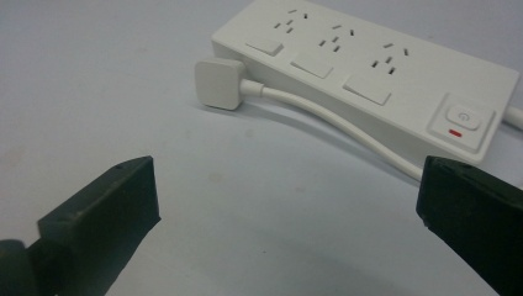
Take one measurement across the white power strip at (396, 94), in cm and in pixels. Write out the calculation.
Real size: about 21.1 cm
Endpoints: (215, 34), (496, 127)
Apparent size = sqrt((496 - 215)^2 + (127 - 34)^2) = 296 px
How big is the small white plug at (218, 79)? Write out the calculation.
Real size: about 3.7 cm
Endpoints: (216, 107), (221, 58)
Apparent size = sqrt((221 - 216)^2 + (107 - 58)^2) = 49 px
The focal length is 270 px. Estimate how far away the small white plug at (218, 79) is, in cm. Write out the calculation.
Depth = focal length * real size / apparent size = 270 * 3.7 / 49 = 20.4 cm
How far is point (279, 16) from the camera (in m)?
0.234
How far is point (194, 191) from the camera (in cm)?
18.1
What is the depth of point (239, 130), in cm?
20.5
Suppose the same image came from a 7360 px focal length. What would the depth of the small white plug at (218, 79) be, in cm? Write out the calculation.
Depth = focal length * real size / apparent size = 7360 * 3.7 / 49 = 555.8 cm
